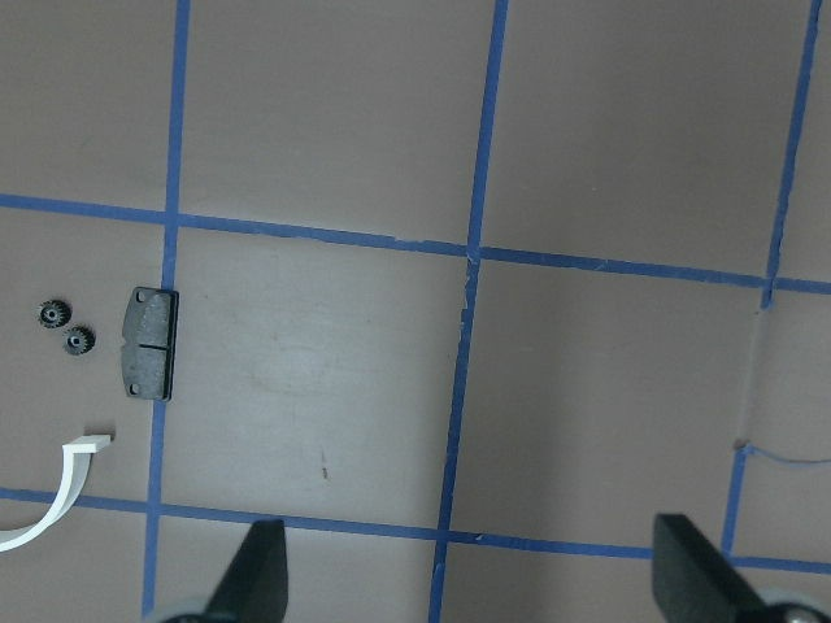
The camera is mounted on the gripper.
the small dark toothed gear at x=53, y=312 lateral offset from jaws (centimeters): left: 30.4
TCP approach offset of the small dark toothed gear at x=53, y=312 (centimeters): 31.7
